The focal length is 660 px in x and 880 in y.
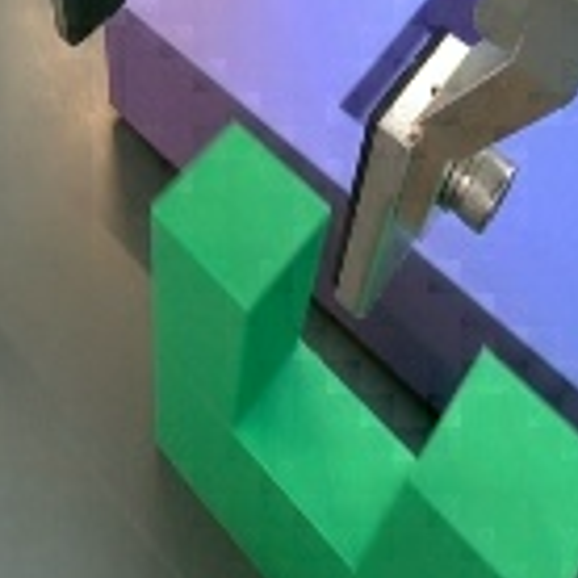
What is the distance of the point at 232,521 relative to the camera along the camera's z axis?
0.690 feet

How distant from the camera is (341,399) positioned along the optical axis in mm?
186

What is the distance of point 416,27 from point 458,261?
0.095 m

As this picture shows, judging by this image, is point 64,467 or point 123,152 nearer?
point 64,467

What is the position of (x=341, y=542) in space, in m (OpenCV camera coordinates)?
(0.012, 0.047, 0.169)

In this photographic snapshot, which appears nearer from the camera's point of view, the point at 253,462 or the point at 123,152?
the point at 253,462

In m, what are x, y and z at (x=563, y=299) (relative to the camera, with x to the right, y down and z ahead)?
(0.082, 0.002, 0.214)

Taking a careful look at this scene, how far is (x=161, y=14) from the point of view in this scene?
0.243 m

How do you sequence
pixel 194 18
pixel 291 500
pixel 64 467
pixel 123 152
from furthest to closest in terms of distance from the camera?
pixel 123 152, pixel 194 18, pixel 64 467, pixel 291 500

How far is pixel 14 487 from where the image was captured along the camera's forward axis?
212 mm

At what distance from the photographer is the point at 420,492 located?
0.425 ft

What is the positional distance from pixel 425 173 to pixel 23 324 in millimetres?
175

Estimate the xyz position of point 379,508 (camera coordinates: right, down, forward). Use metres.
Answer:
(0.022, 0.042, 0.175)

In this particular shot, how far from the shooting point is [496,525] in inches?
5.07

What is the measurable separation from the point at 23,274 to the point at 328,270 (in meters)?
0.119

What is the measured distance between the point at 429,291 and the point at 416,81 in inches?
4.10

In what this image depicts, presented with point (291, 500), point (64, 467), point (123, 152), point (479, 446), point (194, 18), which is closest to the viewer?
point (479, 446)

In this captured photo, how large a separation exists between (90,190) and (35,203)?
23 mm

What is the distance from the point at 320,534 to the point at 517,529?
55mm

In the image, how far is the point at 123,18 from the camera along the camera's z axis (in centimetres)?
24.8

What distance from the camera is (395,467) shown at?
0.180 meters

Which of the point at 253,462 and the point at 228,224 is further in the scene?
the point at 253,462

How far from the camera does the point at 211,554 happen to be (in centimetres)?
21.5
